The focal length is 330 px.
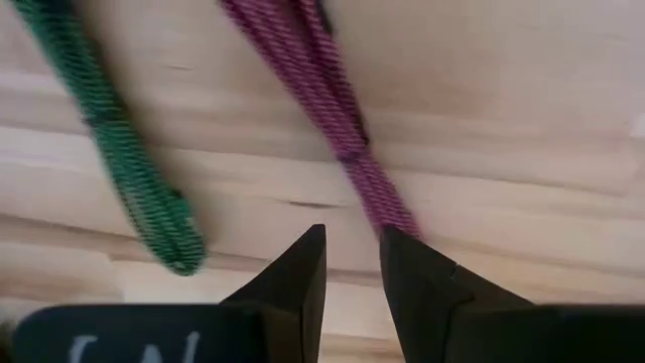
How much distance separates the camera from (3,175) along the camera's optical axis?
0.479 feet

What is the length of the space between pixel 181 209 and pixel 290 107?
6.4 centimetres

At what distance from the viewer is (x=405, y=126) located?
0.410 ft

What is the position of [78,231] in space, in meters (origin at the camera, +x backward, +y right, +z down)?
(-0.161, -0.123, 0.023)

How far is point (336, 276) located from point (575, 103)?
125 mm

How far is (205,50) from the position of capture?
0.377ft

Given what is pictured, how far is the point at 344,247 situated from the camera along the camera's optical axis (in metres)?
0.157

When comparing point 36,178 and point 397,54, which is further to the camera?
point 36,178

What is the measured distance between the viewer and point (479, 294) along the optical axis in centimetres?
6.2

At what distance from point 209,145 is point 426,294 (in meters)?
0.102

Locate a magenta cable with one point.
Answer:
(323,91)

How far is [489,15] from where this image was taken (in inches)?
4.13

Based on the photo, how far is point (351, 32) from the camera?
4.32 inches

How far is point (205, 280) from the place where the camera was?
0.174 m

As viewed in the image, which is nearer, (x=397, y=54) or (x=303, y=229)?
(x=397, y=54)

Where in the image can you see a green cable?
(122,160)

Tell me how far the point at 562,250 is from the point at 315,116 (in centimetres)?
13.1

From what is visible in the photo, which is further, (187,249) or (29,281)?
(29,281)

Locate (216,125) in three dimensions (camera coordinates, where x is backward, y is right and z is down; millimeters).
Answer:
(-129, -43, -23)
